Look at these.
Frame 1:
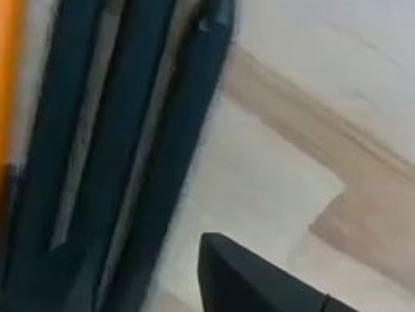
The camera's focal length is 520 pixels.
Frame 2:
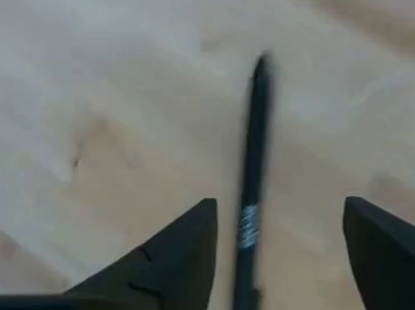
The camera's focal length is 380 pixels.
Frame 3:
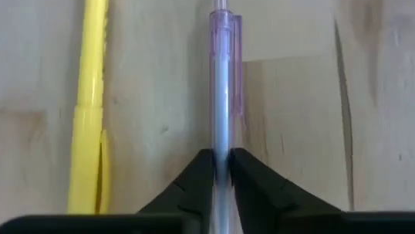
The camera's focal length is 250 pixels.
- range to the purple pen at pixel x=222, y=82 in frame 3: 9.8 centimeters
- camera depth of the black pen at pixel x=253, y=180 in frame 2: 16.9 centimeters
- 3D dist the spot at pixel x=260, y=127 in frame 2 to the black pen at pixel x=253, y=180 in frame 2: 2.4 centimeters
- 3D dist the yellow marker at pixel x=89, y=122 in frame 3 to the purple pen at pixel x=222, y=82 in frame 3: 5.3 centimeters
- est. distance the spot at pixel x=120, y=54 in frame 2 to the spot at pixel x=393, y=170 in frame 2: 13.9 centimeters
